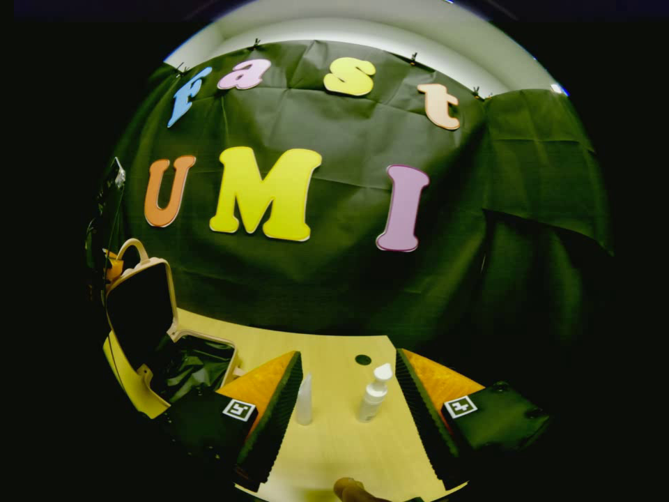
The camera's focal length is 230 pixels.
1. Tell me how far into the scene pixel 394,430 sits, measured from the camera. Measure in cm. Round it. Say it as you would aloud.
thirty-five centimetres
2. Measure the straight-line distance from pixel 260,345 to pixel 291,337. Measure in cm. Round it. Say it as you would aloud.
thirteen centimetres
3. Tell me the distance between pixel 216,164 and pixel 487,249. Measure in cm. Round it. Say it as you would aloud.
one hundred seventeen centimetres
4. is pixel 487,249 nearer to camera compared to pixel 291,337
no
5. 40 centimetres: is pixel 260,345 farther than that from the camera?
yes
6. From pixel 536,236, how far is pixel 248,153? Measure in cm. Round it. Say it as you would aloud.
one hundred sixteen centimetres
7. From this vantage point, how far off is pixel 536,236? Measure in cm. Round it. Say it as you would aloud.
sixty-eight centimetres
